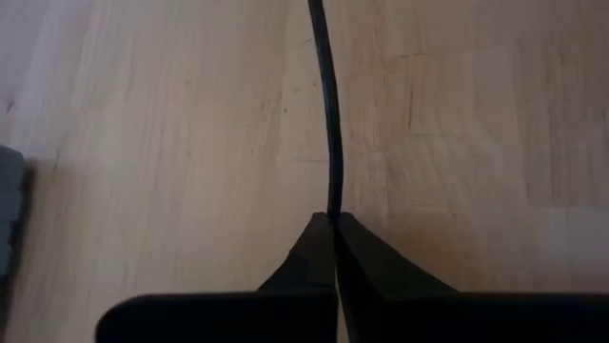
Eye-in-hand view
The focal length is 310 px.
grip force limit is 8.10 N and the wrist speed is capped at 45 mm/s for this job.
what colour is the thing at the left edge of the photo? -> grey
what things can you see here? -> a black cord, gripper jaws, a wooden surface, part of a grey object
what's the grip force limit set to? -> 8.10 N
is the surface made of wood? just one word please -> yes
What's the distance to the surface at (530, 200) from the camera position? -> 0.097 meters
